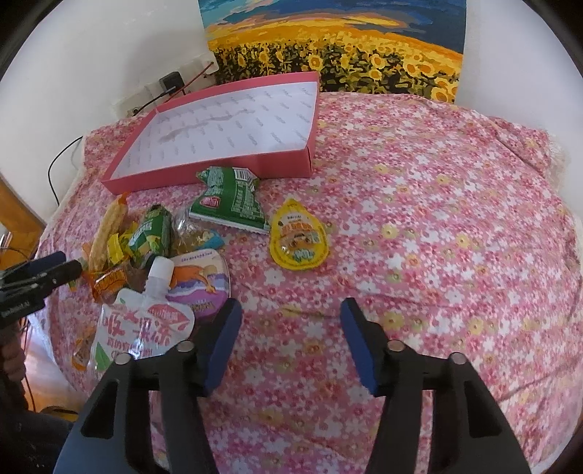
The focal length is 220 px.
Compute the depth of the yellow jelly cup at x=297, y=239 in camera coordinates. Answer in centimetres. Number only.
14.0
ok so the surface at x=315, y=127 and the white drink pouch at x=142, y=328, which one is further away from the camera in this shot
surface at x=315, y=127
How much distance lies between the white drink pouch at x=142, y=328 and the yellow jelly cup at x=297, y=239, point to point (centimetres)? Number only.
10.8
